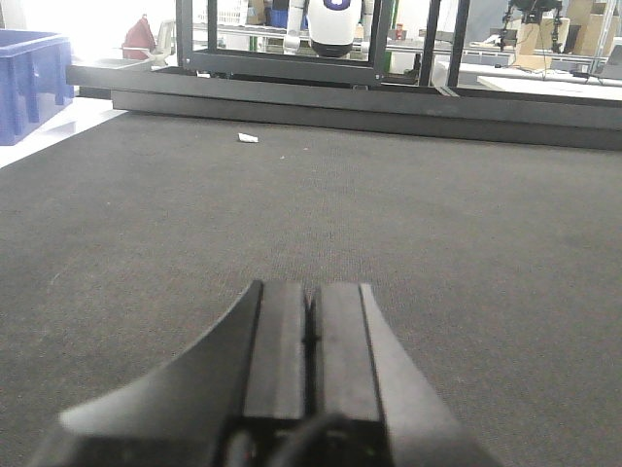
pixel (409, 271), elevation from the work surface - 0 mm
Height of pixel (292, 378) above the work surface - 158 mm
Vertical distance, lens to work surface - 215 mm
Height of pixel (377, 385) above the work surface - 158 mm
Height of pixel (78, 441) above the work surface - 162 mm
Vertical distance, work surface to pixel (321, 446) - 155 mm
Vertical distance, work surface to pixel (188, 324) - 0 mm
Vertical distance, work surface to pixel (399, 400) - 159 mm
